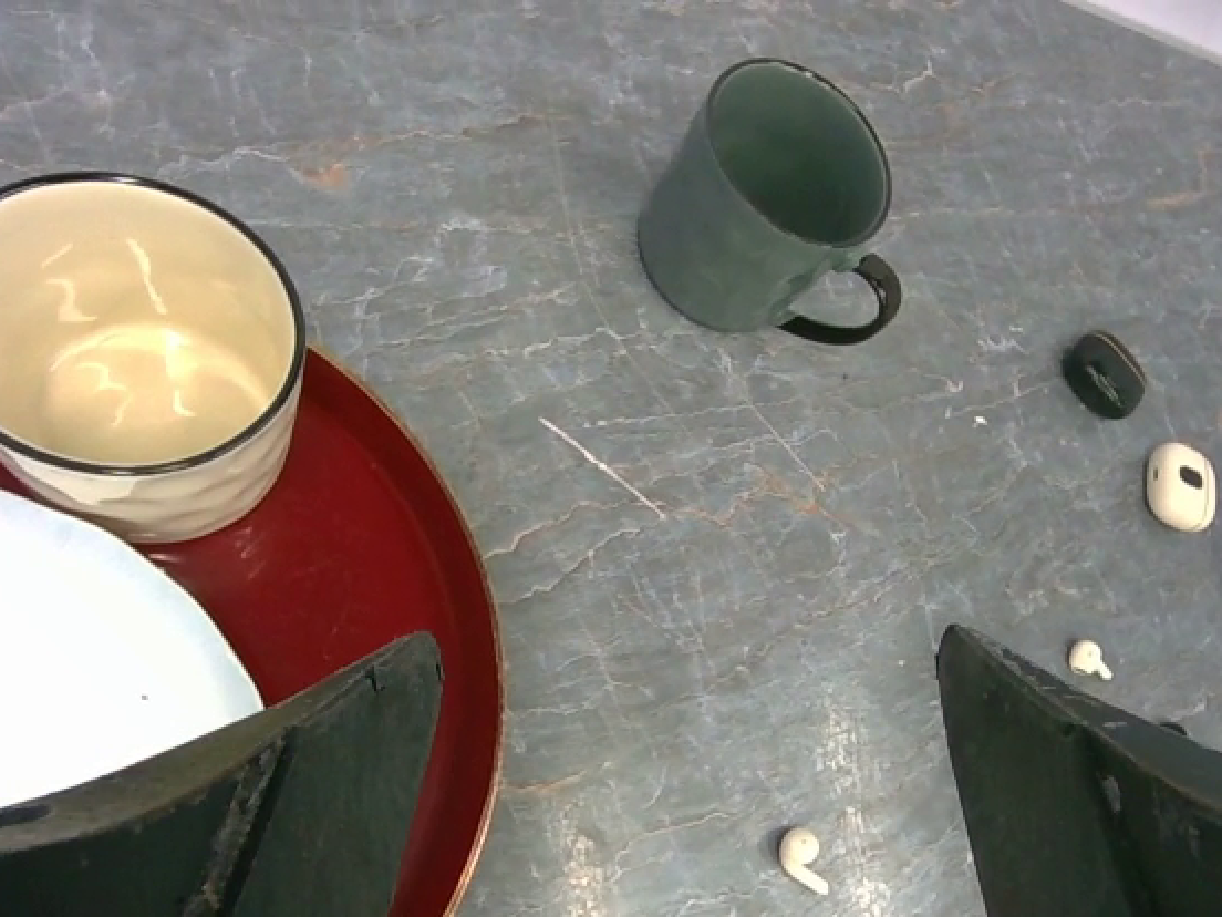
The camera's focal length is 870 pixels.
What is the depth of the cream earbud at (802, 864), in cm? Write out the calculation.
Real span ≈ 2.6 cm
Edge pixels: (794, 828), (807, 887)
Span in the image = √((807 - 794)² + (887 - 828)²) = 60 px
Distance = focal length × real span / span in the image = 870 × 2.6 / 60 = 37.7 cm
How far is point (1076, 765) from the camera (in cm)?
9.4
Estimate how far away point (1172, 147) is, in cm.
65.9
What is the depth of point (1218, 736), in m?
0.510
